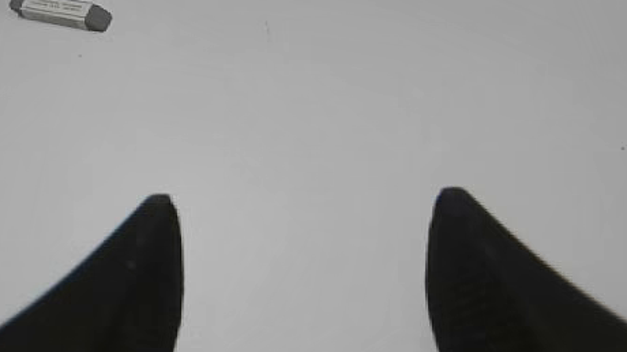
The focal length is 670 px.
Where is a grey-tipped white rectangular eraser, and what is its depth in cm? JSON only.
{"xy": [79, 14], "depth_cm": 43.8}
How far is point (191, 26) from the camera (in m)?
0.442
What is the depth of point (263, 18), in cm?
44.3
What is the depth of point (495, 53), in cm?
42.1
